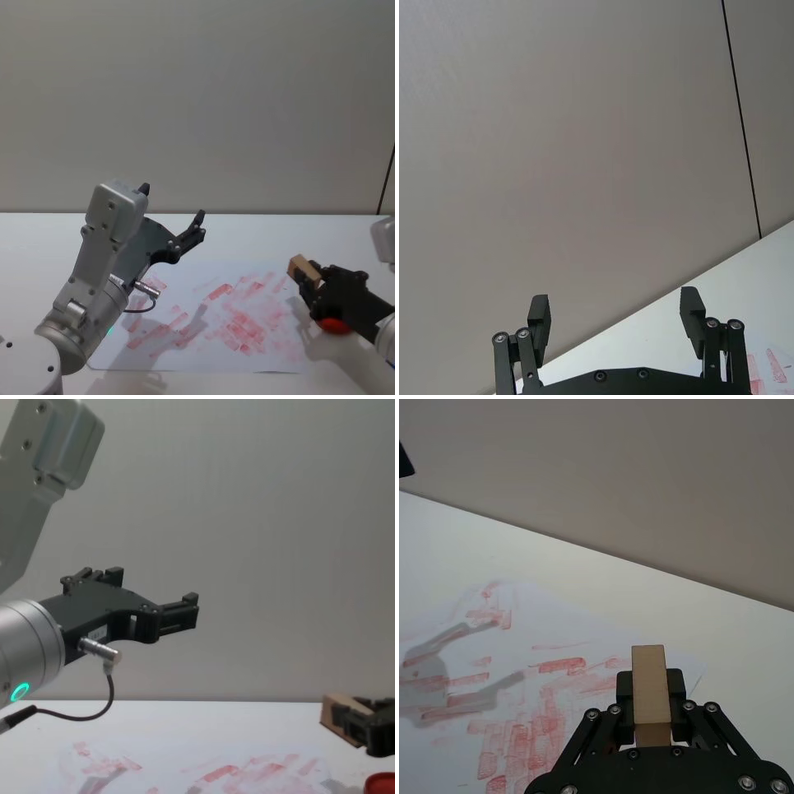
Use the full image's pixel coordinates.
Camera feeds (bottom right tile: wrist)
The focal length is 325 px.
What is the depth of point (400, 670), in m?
0.282
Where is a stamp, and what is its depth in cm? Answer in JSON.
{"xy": [649, 690], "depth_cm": 15.1}
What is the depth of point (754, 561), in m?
0.377
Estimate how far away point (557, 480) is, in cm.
45.1
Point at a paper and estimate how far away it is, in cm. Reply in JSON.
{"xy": [502, 679], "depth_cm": 27.5}
